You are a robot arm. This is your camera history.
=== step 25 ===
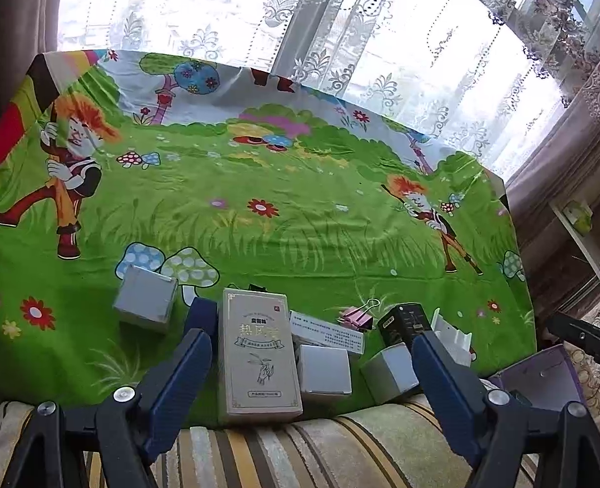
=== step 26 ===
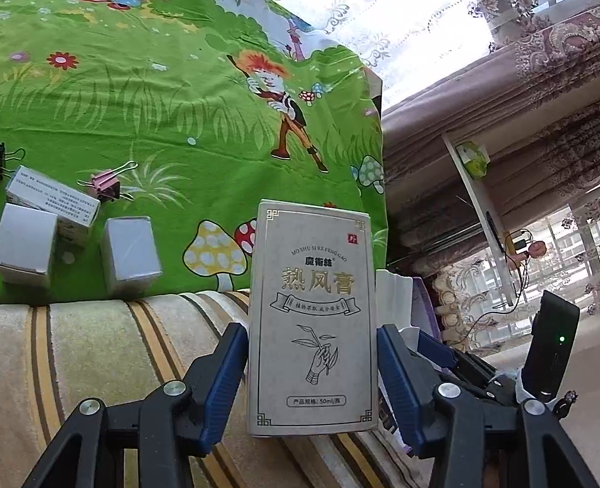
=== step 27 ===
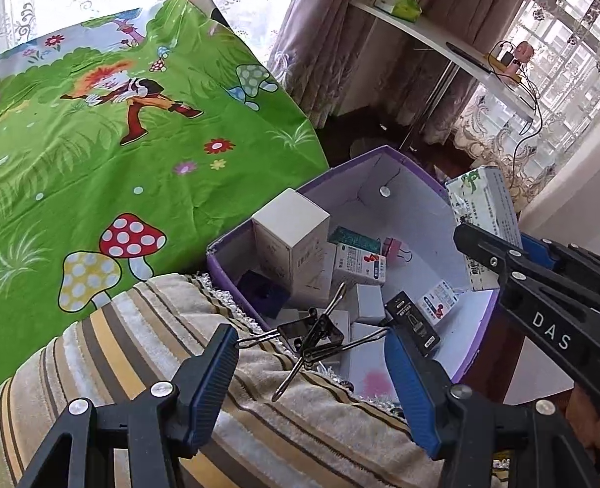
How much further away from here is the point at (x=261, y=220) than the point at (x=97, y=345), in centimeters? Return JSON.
{"value_cm": 13.0}
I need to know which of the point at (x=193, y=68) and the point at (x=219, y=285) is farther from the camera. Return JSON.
{"value": "point at (x=193, y=68)"}
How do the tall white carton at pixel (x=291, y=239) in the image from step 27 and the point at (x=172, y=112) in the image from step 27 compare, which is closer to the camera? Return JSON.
{"value": "tall white carton at pixel (x=291, y=239) in the image from step 27"}
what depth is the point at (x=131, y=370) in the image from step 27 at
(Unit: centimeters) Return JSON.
{"value_cm": 12.5}
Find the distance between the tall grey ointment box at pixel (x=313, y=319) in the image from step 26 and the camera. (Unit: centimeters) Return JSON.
{"value_cm": 11.0}
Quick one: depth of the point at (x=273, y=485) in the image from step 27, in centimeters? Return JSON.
{"value_cm": 9.0}
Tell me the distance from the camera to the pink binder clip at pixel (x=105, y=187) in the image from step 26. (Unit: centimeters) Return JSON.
{"value_cm": 19.0}
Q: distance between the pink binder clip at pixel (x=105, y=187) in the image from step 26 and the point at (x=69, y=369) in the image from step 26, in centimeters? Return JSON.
{"value_cm": 13.6}
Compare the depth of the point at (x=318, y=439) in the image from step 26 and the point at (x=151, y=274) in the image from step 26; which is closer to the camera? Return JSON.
{"value": "point at (x=318, y=439) in the image from step 26"}
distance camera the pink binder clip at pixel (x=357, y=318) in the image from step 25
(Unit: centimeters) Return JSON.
{"value_cm": 28.8}
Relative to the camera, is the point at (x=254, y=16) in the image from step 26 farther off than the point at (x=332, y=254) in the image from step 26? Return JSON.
{"value": true}
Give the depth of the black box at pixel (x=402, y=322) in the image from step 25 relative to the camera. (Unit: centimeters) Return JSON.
{"value_cm": 28.4}
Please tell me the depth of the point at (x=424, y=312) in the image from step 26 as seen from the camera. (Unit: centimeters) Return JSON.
{"value_cm": 52.3}
